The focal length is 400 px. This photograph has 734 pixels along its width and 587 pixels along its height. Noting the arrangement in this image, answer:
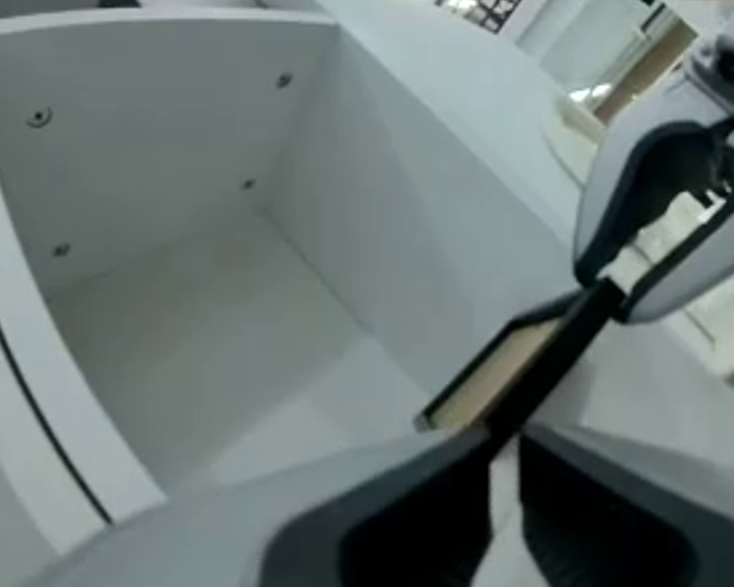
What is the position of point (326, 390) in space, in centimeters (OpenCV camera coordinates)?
(-4.0, 9.4, 40.0)

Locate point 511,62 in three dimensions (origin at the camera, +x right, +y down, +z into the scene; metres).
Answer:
(0.573, -0.983, 1.455)

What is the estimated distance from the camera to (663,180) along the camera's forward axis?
16.8cm

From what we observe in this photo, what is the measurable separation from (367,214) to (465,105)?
2.456 feet

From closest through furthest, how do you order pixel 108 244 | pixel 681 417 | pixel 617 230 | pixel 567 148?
pixel 617 230
pixel 681 417
pixel 108 244
pixel 567 148

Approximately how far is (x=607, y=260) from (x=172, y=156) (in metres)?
0.325

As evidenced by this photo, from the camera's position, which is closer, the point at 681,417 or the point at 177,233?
the point at 681,417

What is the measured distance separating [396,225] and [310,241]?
124 millimetres

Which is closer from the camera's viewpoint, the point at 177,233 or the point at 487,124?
the point at 177,233

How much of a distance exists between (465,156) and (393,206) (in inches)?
3.47

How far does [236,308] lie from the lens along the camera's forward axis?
1.348 feet

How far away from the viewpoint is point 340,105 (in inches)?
13.33

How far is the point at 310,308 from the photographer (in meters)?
0.442

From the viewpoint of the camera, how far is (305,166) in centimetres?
40.1

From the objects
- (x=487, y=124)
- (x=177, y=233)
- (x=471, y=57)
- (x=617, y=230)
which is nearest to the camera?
(x=617, y=230)

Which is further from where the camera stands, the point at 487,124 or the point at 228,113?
the point at 487,124

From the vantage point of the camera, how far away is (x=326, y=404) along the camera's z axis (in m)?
0.393

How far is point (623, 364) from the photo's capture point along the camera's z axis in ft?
0.945

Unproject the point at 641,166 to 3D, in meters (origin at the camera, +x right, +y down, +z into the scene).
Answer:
(0.128, -0.059, 0.154)

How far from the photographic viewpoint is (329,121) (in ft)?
1.162

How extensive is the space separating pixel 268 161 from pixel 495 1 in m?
4.051

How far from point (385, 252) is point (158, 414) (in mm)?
240

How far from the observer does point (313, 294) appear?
45.2 cm
